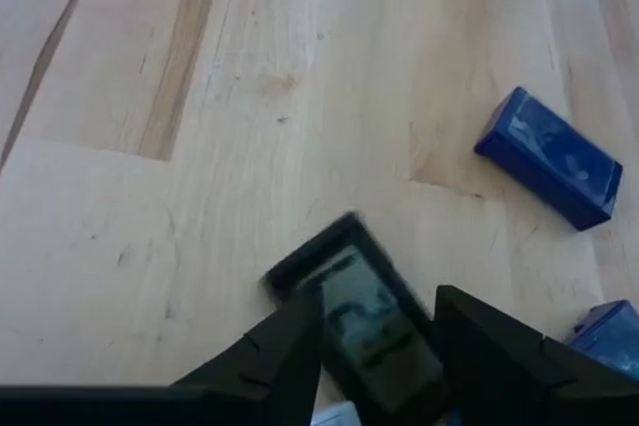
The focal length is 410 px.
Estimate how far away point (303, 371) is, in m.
0.079
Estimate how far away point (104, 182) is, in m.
0.124
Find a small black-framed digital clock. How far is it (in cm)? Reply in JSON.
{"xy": [382, 362], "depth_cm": 12.2}
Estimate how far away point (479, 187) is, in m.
0.170
